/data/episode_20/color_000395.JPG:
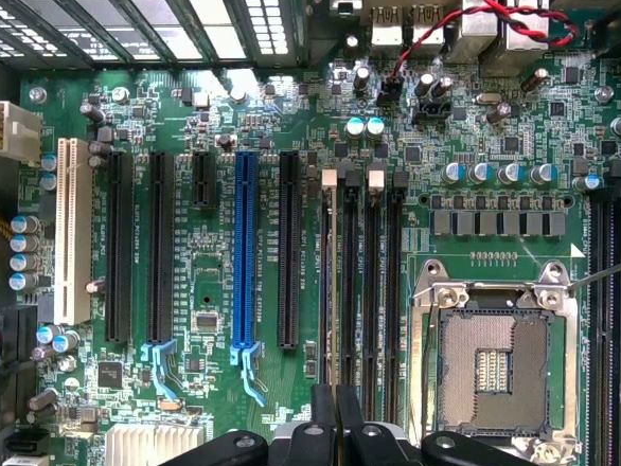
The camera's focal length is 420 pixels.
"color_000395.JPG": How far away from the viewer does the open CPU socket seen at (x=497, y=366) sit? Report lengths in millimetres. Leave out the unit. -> 194
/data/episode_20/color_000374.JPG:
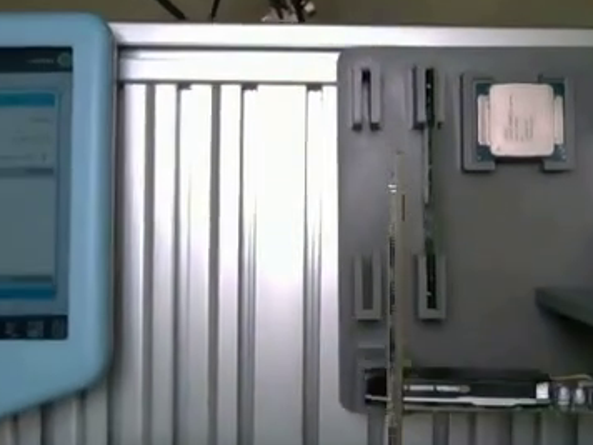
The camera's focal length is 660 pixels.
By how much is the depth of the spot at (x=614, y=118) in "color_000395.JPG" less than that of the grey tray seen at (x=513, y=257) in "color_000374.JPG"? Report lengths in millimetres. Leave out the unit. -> 184
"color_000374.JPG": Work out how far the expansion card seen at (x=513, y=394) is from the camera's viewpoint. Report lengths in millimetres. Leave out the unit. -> 306
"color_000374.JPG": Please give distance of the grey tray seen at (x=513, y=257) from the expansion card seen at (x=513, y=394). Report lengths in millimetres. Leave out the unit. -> 100
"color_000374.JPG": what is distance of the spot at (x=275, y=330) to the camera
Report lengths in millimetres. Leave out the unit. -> 399
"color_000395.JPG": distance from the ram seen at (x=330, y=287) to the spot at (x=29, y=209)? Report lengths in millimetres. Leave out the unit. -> 153
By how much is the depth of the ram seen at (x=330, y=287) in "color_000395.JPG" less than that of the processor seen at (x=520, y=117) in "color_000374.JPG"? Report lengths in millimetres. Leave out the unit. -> 173
